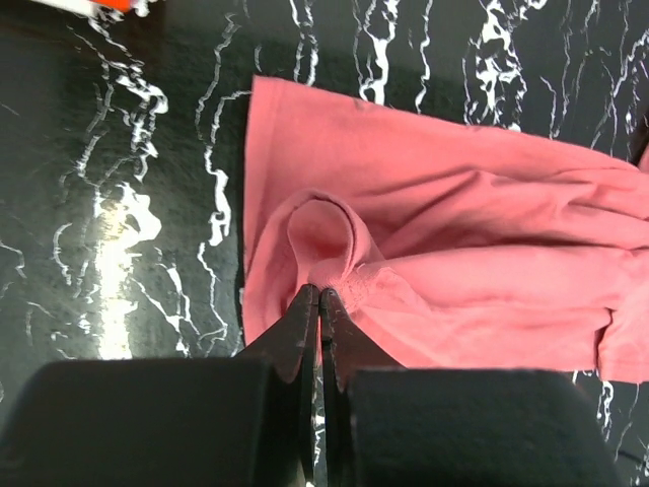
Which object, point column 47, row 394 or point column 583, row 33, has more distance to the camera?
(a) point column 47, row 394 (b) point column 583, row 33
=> b
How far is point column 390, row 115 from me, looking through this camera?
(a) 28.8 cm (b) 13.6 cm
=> a
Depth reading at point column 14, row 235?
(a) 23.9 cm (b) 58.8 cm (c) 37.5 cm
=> a
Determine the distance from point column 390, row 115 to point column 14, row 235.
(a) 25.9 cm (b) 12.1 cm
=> a
